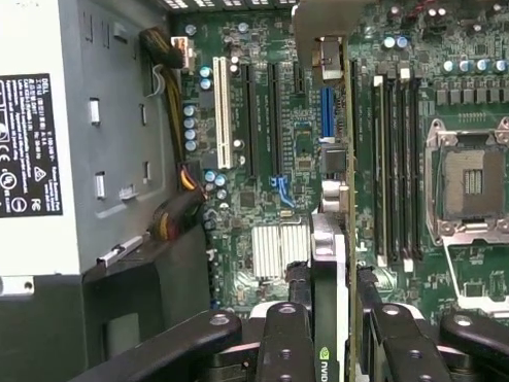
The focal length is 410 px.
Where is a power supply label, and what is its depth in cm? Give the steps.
Pixel: (14, 147)
Edge pixels: (14, 75), (20, 216)
Apparent size = √((20 - 14)² + (216 - 75)²) = 141 px
True size ≈ 6.4 cm
Distance = focal length · true size / apparent size = 410 · 6.4 / 141 = 18.6 cm
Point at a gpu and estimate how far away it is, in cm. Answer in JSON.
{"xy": [329, 251], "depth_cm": 13.5}
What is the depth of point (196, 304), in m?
0.277
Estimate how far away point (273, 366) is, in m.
0.079
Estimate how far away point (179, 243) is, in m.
0.257
